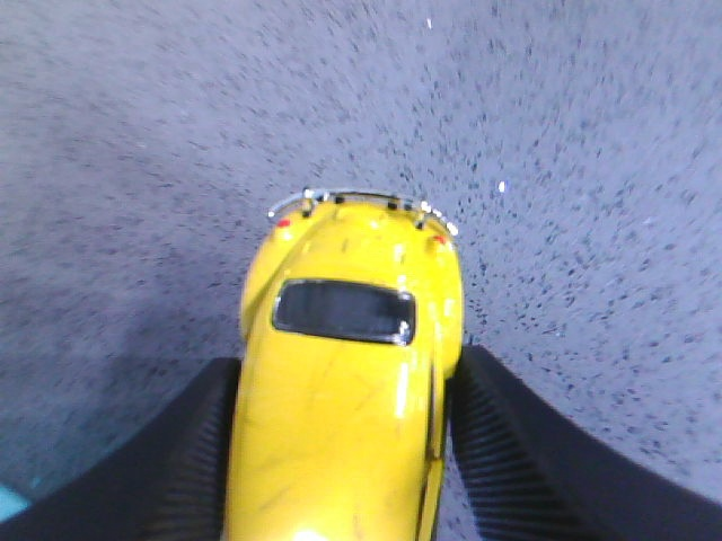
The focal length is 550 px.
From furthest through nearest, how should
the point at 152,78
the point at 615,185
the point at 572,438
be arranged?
the point at 152,78
the point at 615,185
the point at 572,438

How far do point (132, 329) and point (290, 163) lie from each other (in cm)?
10.3

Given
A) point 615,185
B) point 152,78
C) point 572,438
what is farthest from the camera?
point 152,78

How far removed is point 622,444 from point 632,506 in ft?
0.596

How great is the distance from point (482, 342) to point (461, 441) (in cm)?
12.9

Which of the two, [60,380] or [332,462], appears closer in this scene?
[332,462]

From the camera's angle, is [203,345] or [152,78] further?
[152,78]

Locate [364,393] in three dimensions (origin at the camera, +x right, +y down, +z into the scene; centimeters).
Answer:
(0.1, 2.5, 9.2)

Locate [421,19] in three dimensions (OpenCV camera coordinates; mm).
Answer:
(28, -105, 259)

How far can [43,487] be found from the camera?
0.244m

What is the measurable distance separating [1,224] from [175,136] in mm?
93

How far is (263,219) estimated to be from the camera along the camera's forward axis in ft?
0.829

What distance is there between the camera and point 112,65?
0.890ft

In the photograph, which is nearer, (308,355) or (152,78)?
(308,355)

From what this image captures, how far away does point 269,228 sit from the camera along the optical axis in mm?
250

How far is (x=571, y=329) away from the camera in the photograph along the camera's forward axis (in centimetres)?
22.9

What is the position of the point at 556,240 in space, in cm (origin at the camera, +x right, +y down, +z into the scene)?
(8.3, -0.2, 23.6)

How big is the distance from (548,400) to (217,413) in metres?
0.171

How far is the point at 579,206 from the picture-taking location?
241mm

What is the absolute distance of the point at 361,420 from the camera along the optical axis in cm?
9.1

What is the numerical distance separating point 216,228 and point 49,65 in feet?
0.397

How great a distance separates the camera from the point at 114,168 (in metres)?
0.263

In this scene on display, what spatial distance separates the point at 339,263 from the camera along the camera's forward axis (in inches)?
3.97
